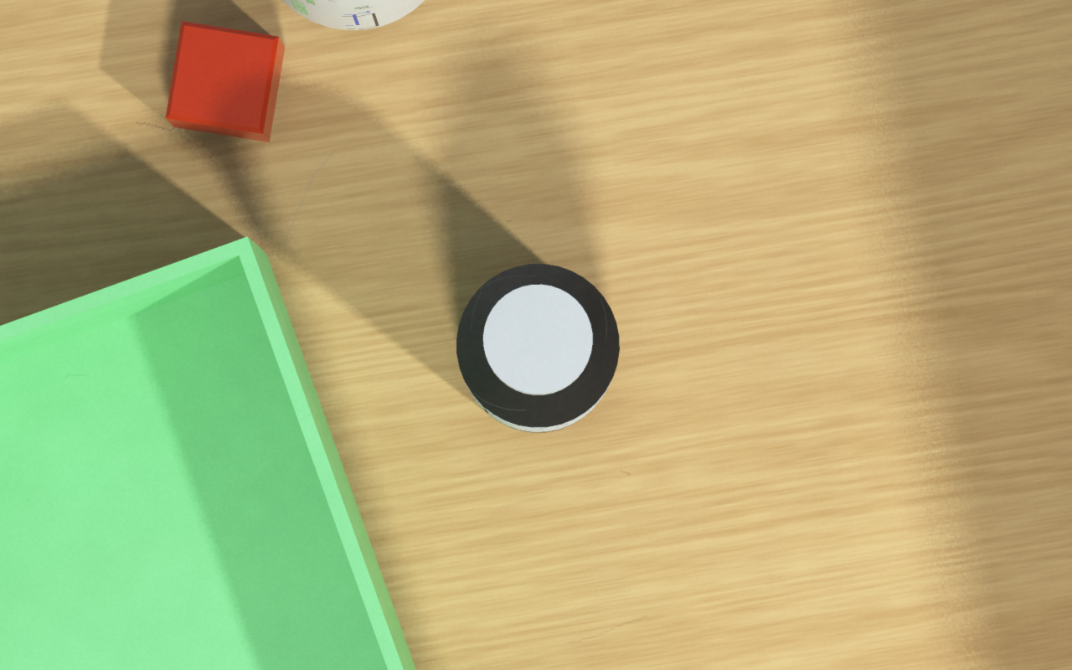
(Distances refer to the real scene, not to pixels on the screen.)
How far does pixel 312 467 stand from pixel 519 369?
5.84 inches

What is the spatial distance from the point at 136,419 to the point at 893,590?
0.784 ft

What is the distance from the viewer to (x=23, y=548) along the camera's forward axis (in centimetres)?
116.2

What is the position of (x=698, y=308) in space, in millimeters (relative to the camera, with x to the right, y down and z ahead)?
(50, -8, 1168)

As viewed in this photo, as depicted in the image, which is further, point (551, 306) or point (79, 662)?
point (79, 662)

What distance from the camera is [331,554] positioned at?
45.76 inches

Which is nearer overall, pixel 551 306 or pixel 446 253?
pixel 551 306

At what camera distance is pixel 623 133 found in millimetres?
1171

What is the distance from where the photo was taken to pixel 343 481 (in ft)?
3.736

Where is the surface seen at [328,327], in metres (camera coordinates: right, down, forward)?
(-0.064, -0.002, 1.168)

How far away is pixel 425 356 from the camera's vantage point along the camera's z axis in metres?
1.168

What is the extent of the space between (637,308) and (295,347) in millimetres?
109

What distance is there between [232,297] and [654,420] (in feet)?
0.445

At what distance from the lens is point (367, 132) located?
117.1cm

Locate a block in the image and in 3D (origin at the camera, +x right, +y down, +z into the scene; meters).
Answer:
(225, 81), at (-0.094, -0.077, 1.141)

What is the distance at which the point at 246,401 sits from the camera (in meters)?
1.164

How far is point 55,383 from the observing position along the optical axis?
1.165 metres
